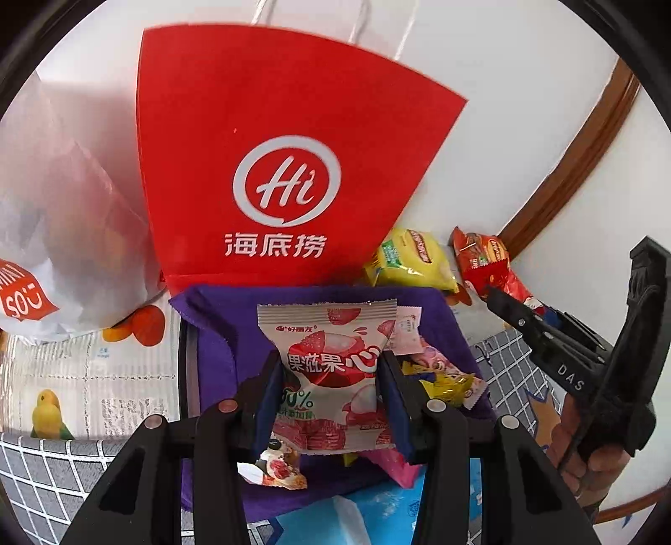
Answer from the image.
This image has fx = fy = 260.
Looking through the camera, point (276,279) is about 26.9 centimeters away.
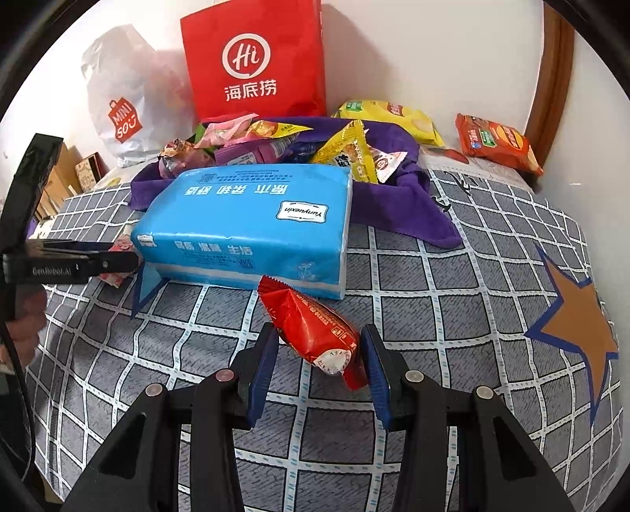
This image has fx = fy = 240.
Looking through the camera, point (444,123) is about 38.9 centimeters away.
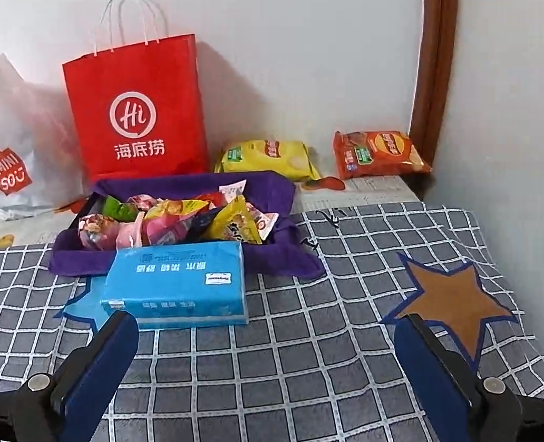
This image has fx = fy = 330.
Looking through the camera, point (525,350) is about 28.4 centimeters away.
